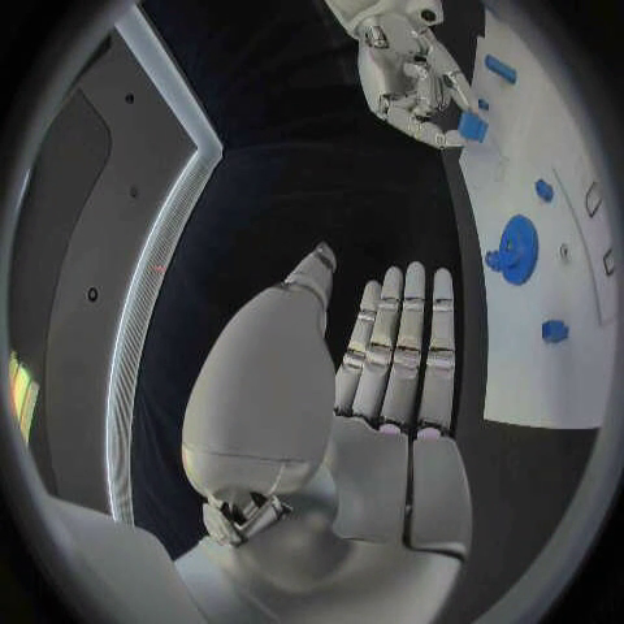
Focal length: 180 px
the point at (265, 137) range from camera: 1.158 m
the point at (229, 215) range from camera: 0.957 m
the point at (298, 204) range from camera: 0.858 m
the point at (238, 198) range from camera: 0.991 m
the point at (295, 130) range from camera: 1.040 m
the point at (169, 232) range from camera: 0.988 m
